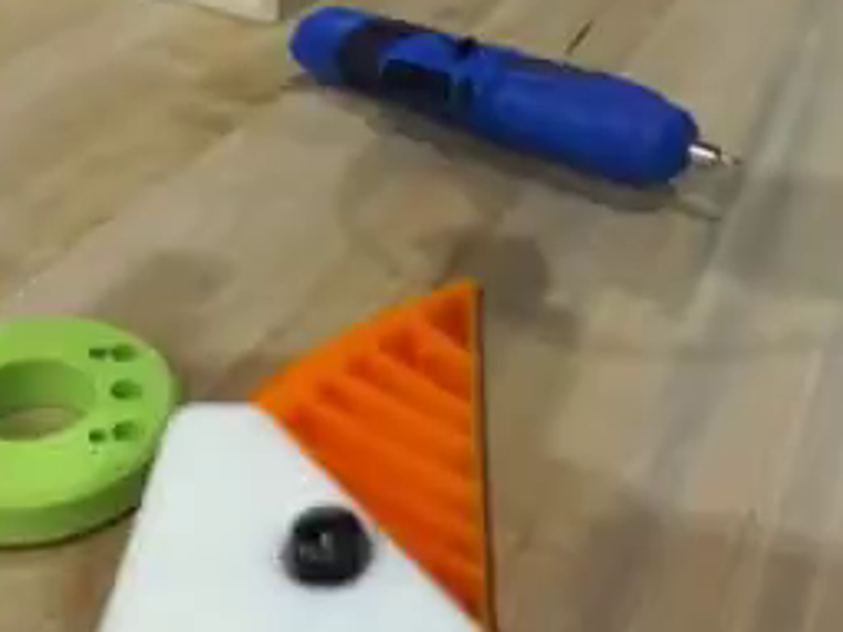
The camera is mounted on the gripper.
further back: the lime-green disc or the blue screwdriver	blue screwdriver
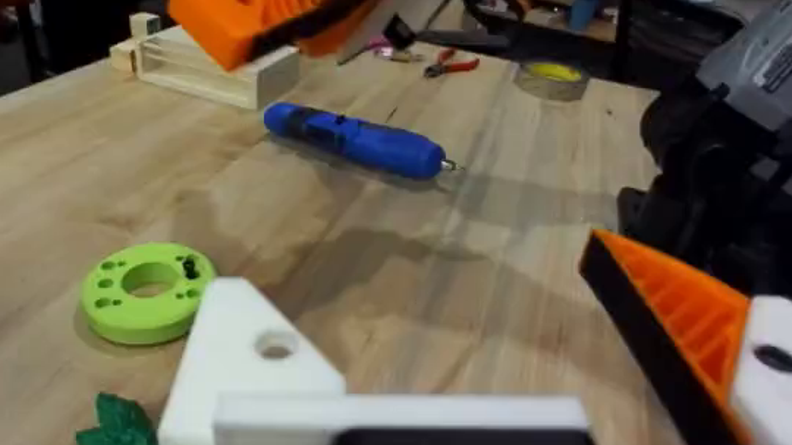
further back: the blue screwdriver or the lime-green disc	blue screwdriver
